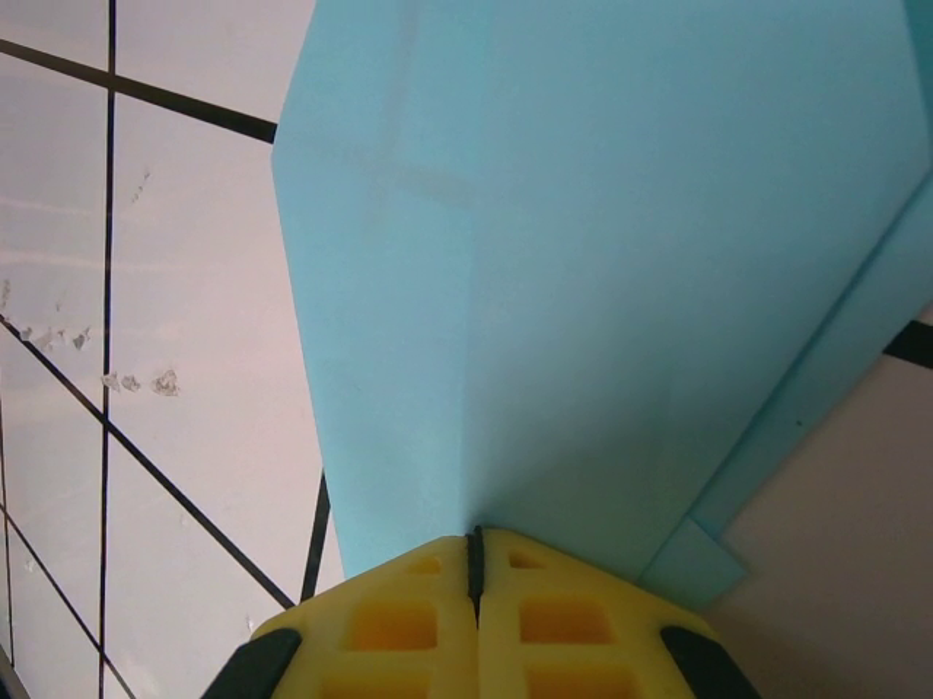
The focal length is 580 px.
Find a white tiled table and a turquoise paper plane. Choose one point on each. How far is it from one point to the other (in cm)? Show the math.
White tiled table: pixel (146, 363), depth ≈ 15.7 cm
Turquoise paper plane: pixel (582, 262), depth ≈ 7.7 cm
Gap in the image plane ≈ 10.4 cm
Depth gap = 15.7 - 7.7 = 8.0 cm
Distance = √(gap in the image plane² + depth gap²) = √(10.4² + 8.0²) = 13.1 cm
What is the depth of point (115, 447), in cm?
17.7
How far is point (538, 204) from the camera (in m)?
0.080
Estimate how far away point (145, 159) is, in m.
0.141
